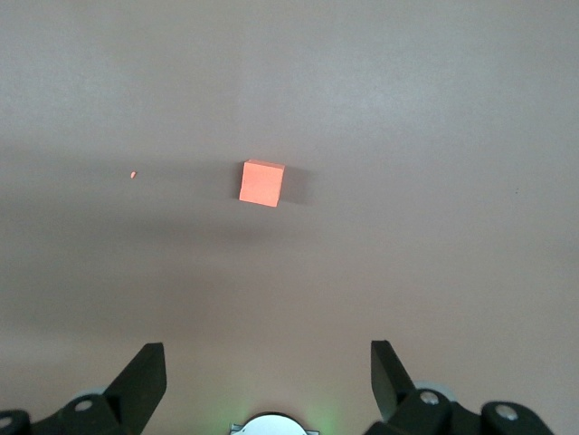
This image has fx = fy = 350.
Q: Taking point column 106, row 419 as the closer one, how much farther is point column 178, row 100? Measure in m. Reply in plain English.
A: It's 0.477 m deeper.
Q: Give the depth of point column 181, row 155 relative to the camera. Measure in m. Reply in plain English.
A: Point column 181, row 155 sits about 0.596 m away.
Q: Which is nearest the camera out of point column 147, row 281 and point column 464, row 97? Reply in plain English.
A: Point column 464, row 97 is closer.
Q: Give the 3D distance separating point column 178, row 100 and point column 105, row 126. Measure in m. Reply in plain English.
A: They're about 0.136 m apart.
